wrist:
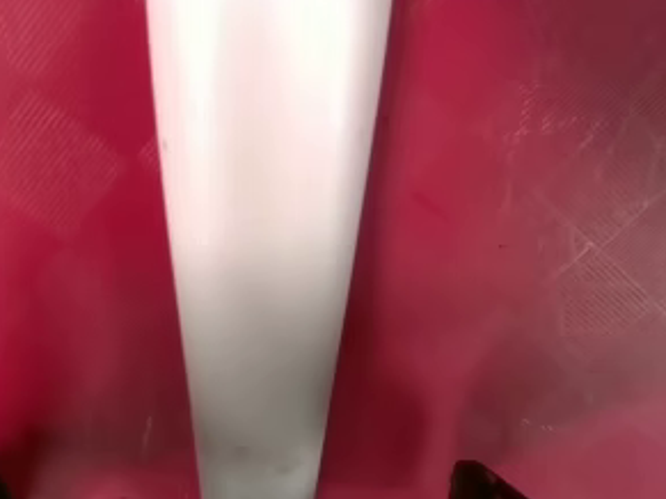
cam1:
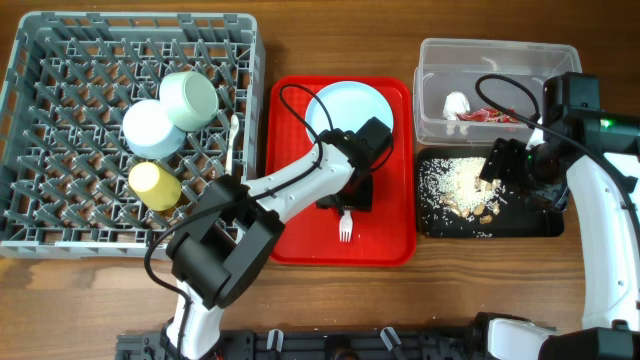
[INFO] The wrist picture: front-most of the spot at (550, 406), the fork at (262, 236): The fork at (262, 236).
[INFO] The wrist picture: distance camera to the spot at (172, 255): 7.6 cm.
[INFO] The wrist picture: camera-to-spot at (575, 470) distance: 11.1 cm.
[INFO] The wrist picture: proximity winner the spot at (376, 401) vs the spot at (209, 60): The spot at (209, 60).
